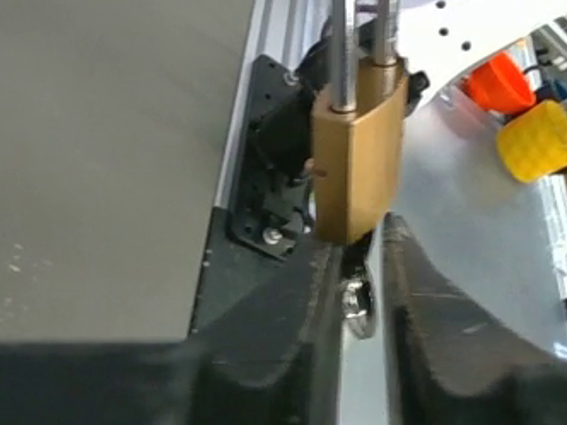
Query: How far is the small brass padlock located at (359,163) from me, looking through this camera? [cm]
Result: Depth: 11.6 centimeters.
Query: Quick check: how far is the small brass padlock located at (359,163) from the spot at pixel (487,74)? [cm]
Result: Roughly 81.8 centimeters in a straight line.
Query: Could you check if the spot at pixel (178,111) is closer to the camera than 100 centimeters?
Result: yep
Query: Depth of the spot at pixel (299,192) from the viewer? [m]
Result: Around 0.561 meters.
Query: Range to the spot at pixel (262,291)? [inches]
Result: Close to 4.0 inches.
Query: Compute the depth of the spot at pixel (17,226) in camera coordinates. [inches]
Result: That's 15.8 inches.
